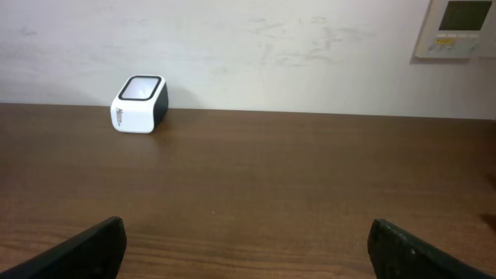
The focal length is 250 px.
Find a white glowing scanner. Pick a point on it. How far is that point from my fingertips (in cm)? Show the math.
Where the fingertips would meet: at (245, 231), depth: about 9.5 cm
White glowing scanner: at (140, 104), depth: about 49.8 cm
Forward = object depth - fingertip depth = 49.8 - 9.5 = 40.3 cm
Right of the fingertips: about -20.9 cm
Down from the fingertips: about -10.3 cm
Straight-line distance = sqrt(forward^2 + right^2 + down^2) = sqrt(40.3^2 + (-20.9)^2 + (-10.3)^2) = 46.6 cm
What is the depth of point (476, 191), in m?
0.375
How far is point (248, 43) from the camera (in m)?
0.557
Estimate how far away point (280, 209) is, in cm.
34.0
